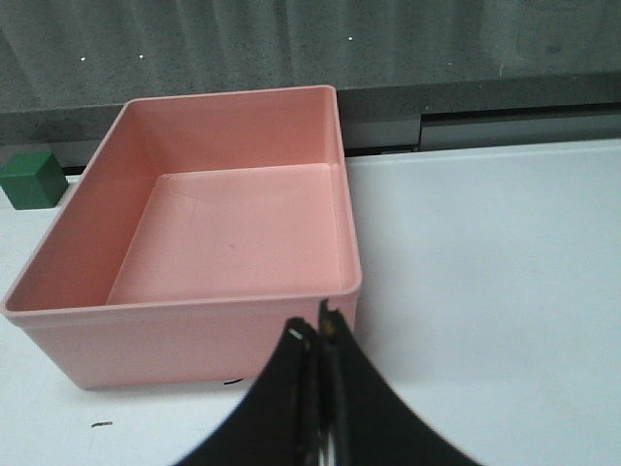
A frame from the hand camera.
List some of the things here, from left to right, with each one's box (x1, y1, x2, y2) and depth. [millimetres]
1. green cube: [0, 151, 68, 210], 542 mm
2. pink plastic bin: [2, 86, 361, 387], 490 mm

